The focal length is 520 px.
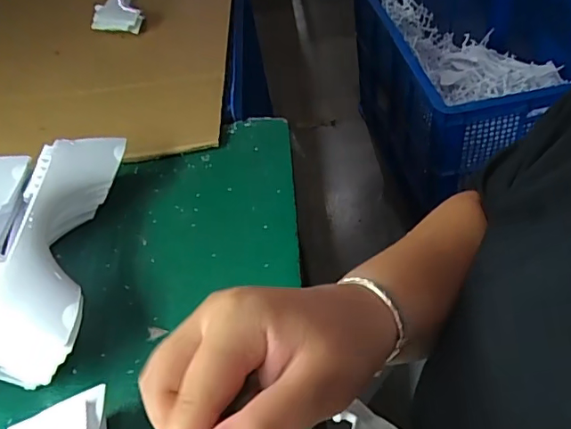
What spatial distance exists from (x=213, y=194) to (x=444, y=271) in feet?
1.191

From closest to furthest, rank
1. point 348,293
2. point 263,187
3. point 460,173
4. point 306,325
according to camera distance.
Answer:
point 306,325 < point 348,293 < point 263,187 < point 460,173

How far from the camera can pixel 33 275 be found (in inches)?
18.39

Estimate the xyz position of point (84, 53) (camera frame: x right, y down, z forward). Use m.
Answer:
(-0.333, -0.269, 0.908)

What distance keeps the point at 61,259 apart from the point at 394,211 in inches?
46.25

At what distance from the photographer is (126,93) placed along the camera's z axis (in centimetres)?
75.2

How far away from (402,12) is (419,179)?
51.2 centimetres

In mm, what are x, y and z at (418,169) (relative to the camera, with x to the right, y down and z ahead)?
(383, -128, 1467)

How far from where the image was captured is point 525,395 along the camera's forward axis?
0.301 metres

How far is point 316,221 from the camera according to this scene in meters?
1.446

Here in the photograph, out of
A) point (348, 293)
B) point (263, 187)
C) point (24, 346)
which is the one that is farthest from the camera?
point (263, 187)

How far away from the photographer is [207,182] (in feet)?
2.057

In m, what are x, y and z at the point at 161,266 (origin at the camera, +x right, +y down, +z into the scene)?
(-0.127, 0.054, 0.553)

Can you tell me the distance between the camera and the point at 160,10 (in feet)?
3.376

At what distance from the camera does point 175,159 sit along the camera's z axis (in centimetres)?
64.8

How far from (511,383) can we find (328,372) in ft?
0.500

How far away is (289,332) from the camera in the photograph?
0.226 meters

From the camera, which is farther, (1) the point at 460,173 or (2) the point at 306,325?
(1) the point at 460,173

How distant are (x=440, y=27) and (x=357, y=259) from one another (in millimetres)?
895

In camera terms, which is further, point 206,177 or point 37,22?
point 37,22

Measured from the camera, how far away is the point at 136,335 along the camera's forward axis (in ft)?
1.653

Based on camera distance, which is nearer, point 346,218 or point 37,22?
point 37,22

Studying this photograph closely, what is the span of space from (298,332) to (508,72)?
1363 millimetres
